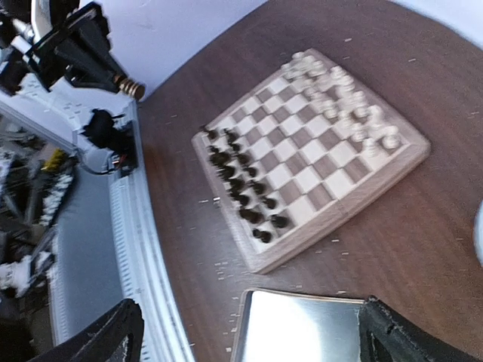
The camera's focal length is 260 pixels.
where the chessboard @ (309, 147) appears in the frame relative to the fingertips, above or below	Above
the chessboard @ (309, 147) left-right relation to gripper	Right
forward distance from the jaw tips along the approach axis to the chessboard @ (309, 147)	10.9 in
